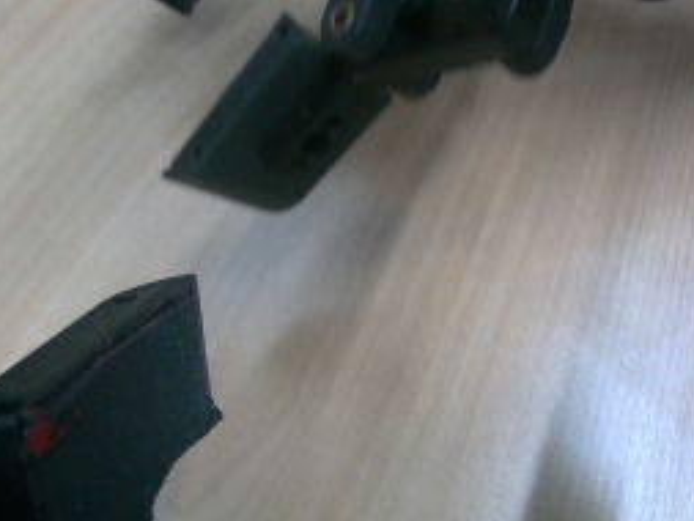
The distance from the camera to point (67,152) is 178mm.
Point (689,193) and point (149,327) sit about 148mm from each other.
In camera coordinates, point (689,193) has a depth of 157mm.
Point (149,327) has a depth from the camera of 79mm.
